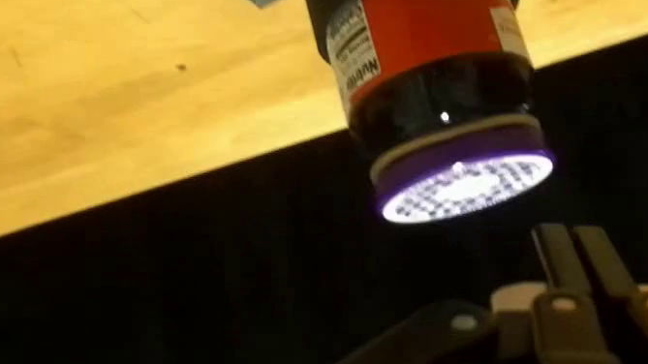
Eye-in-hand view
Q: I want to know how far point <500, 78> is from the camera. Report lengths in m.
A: 0.236 metres
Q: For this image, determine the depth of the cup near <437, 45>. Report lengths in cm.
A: 23.3 centimetres
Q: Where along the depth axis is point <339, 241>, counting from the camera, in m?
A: 0.829 metres
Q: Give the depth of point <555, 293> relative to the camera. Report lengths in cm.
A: 12.6 centimetres
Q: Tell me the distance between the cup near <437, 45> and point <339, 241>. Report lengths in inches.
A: 23.9 inches
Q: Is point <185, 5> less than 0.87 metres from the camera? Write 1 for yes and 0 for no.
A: 1
